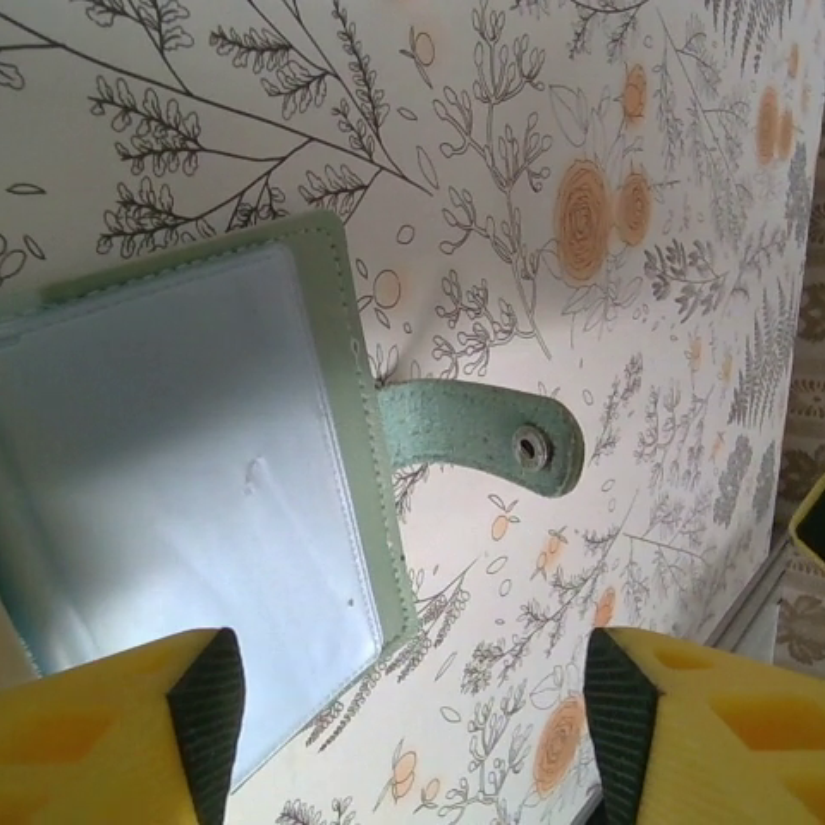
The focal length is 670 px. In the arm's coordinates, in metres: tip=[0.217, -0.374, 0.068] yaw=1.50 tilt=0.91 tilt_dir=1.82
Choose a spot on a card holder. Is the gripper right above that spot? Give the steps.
Card holder: pixel (189, 464)
Spot straight below the gripper: (217, 571)
Offset right in the image ≈ -0.002 m
Offset up in the image ≈ 0.020 m
Image right, in the arm's axes = (cos(yaw), sin(yaw)) = (cos(1.50), sin(1.50)) = (0.071, 0.997)
Image up, in the arm's axes = (-sin(yaw), cos(yaw)) = (-0.997, 0.071)
Move = offset right × image right + offset up × image up = -0.002 × (0.071, 0.997) + 0.020 × (-0.997, 0.071) = (-0.020, -0.001) m
Goal = tip + move = (0.217, -0.374) + (-0.020, -0.001) = (0.197, -0.375) m
Distance to move = √((-0.020)² + (-0.001)²) = 0.02002 m
Lined up (within 0.02 m)? 0.02002 ≥ 0.02, so no
